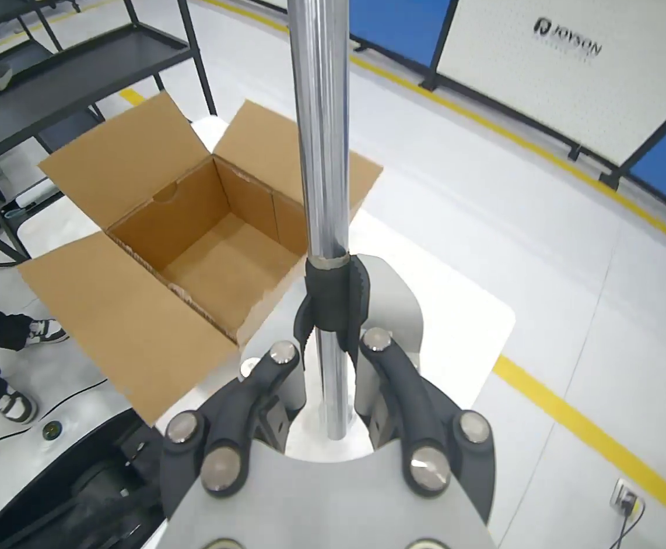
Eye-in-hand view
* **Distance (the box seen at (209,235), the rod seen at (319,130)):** 0.593 m
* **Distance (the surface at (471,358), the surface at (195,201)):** 0.612 m
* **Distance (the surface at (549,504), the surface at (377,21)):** 3.191 m
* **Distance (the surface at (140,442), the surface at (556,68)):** 2.791 m
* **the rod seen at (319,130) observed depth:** 0.085 m
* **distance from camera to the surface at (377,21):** 2.177 m
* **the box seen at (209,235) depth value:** 0.614 m
